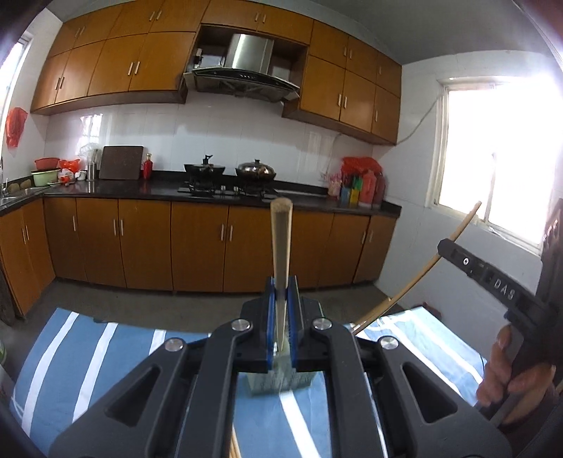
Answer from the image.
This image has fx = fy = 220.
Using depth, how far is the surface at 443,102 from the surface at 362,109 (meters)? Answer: 0.83
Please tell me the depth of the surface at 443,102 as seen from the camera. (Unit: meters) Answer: 1.30
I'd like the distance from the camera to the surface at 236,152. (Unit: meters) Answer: 1.81
